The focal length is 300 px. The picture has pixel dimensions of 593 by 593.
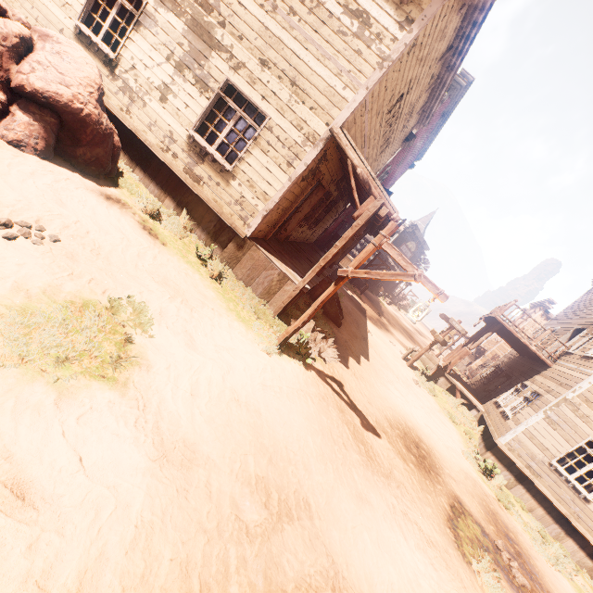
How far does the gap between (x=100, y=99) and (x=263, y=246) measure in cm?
437

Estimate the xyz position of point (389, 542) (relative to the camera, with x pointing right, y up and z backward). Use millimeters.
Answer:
(1325, -3500, -4219)

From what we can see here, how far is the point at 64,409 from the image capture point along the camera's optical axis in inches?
101

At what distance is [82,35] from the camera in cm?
736

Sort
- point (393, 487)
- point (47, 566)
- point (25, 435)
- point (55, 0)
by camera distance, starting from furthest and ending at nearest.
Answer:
point (55, 0) → point (393, 487) → point (25, 435) → point (47, 566)

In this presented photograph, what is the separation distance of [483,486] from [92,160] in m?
13.5

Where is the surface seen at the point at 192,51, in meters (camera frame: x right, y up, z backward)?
(-2.41, 5.66, -6.85)

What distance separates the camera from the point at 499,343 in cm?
3478

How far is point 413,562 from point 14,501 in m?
4.91

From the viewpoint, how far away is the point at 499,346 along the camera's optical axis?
34.8 meters

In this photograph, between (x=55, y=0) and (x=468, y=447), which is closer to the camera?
(x=55, y=0)

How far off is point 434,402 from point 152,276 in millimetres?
12759

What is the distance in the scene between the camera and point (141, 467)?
264cm

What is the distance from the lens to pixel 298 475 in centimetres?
395

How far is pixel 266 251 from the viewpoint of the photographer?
7.50 m

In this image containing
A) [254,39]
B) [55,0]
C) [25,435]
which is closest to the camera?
[25,435]

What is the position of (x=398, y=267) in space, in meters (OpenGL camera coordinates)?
(13.05, 3.72, -37.78)

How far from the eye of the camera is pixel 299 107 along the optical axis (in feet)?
21.4

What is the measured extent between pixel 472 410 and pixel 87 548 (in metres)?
17.2

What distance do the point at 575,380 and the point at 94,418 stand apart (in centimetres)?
1476

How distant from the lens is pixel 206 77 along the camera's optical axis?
6875mm

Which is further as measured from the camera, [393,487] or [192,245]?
[192,245]

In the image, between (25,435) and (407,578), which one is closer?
(25,435)
